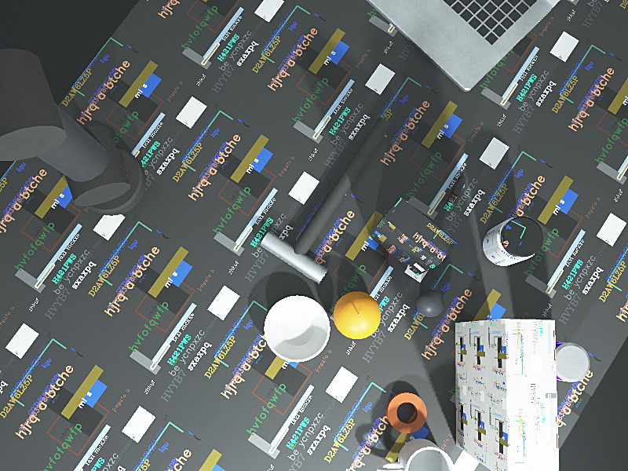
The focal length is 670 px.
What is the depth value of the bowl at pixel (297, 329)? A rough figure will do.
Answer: about 1043 mm
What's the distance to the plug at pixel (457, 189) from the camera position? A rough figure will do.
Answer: about 1072 mm
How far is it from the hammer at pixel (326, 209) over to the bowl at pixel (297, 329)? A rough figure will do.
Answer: about 192 mm
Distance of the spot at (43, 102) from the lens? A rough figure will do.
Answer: about 694 mm
